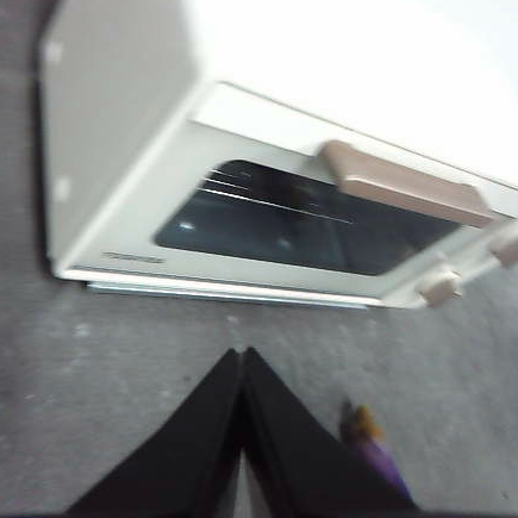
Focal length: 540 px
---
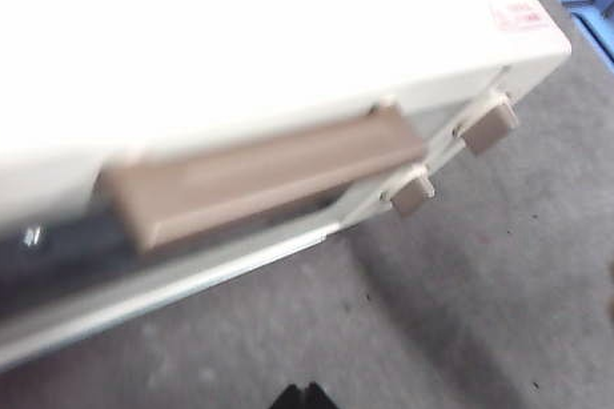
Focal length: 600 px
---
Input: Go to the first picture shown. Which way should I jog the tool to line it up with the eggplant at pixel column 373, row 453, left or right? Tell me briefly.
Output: That's right.
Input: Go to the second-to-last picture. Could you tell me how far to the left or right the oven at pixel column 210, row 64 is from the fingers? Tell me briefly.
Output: Just about 1.4 cm to the left.
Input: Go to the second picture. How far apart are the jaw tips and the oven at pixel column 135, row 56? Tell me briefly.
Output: Approximately 11.8 cm.
